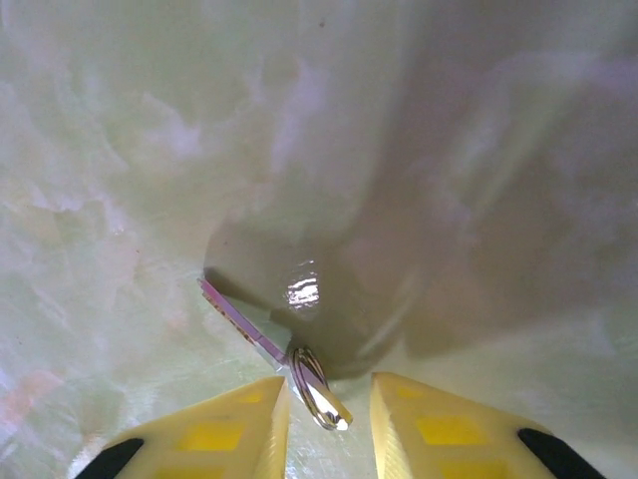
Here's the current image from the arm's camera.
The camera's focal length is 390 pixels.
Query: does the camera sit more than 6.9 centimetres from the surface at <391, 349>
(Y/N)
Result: Y
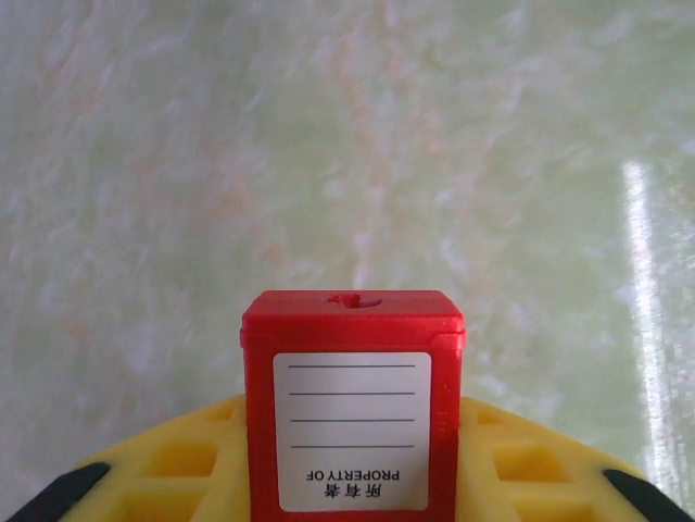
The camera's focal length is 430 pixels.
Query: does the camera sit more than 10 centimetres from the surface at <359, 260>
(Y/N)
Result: Y
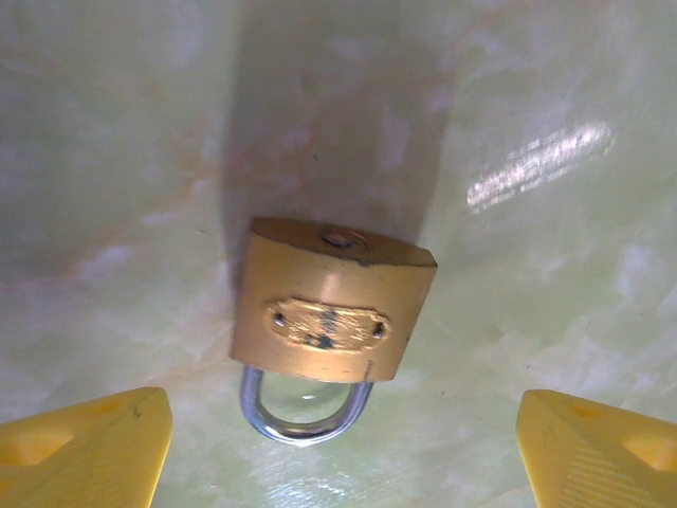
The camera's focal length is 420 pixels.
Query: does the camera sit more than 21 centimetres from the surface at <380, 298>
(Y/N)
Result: N
